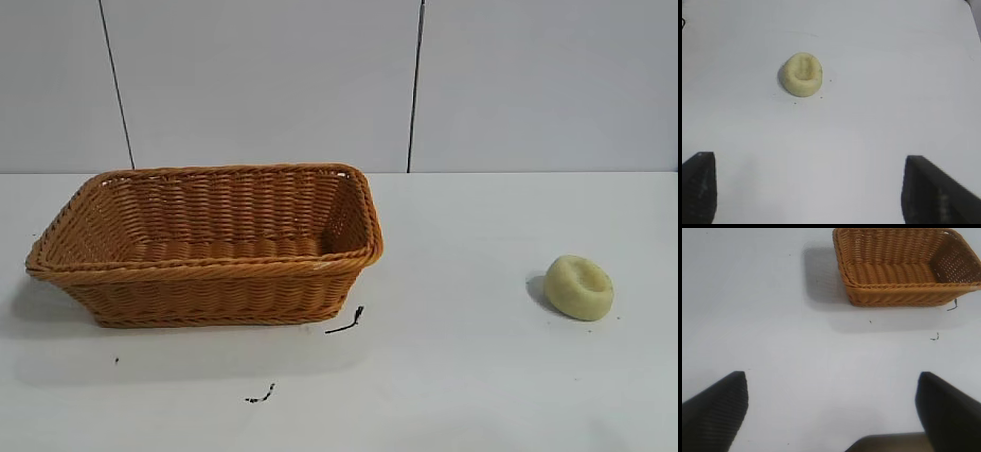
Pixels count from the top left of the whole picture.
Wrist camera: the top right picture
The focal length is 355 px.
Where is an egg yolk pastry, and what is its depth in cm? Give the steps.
Position in the image: (801, 74)
Endpoints: (787, 91), (818, 59)
Size in the image = √((818 − 787)² + (91 − 59)²) = 45 px
Real size ≈ 6.1 cm
Distance = focal length × real size / size in the image = 355 × 6.1 / 45 = 48.1 cm
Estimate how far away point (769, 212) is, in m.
0.36
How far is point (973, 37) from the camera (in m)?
0.60
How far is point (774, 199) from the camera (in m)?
0.37
